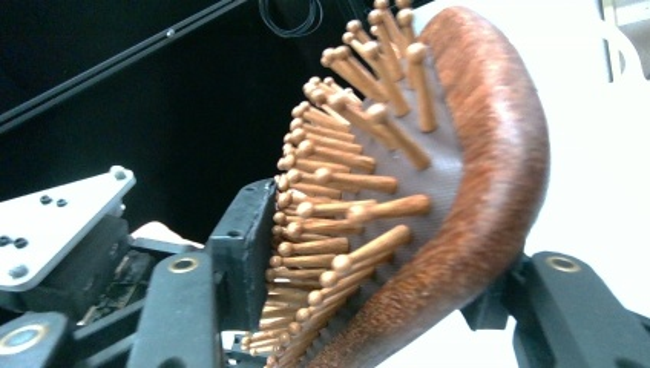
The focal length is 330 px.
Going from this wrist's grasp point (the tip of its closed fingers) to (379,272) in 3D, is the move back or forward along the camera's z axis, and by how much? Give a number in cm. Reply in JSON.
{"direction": "back", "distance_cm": 2.6}

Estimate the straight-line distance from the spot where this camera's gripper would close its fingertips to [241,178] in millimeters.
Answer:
1305

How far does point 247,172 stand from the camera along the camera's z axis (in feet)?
4.524

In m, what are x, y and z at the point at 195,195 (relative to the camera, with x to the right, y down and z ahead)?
(-0.495, 0.045, 1.280)

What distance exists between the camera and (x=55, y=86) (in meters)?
0.977

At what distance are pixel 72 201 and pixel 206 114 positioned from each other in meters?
1.183

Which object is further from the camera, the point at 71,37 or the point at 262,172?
the point at 262,172

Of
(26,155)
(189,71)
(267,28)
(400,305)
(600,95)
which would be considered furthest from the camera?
(267,28)

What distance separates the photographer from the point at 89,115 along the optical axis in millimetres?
1044

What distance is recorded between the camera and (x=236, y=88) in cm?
129.7

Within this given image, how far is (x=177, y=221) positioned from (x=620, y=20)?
1662mm

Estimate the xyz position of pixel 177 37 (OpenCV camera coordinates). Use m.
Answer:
(-0.492, -0.489, 1.109)

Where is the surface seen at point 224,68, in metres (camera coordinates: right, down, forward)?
(-0.377, -0.437, 1.257)

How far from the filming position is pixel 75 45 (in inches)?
39.72

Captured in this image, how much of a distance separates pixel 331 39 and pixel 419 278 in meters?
1.518

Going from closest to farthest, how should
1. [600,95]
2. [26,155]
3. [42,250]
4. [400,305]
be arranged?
[400,305]
[42,250]
[600,95]
[26,155]

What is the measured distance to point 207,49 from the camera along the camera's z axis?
1210 millimetres

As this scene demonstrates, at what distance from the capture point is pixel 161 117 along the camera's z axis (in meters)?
1.164

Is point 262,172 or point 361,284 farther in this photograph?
point 262,172

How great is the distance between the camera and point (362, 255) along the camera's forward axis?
82mm

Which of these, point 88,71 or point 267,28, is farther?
point 267,28

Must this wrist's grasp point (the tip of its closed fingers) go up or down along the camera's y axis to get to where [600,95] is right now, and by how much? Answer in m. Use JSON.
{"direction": "up", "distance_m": 0.107}

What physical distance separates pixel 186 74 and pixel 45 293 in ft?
3.925

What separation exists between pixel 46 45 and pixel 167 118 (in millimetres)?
377

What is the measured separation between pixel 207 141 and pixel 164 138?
0.498 feet

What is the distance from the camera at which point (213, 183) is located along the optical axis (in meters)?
1.312

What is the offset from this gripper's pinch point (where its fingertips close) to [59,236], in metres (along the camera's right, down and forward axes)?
(-0.118, 0.015, 0.023)
